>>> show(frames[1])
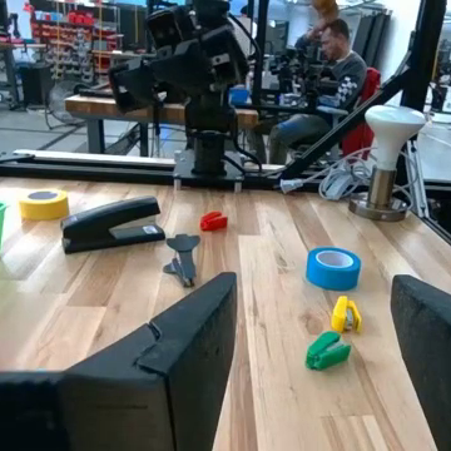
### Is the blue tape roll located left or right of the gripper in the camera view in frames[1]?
right

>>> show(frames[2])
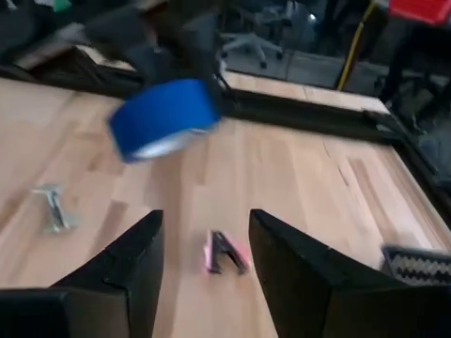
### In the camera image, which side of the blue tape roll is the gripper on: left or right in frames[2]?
right

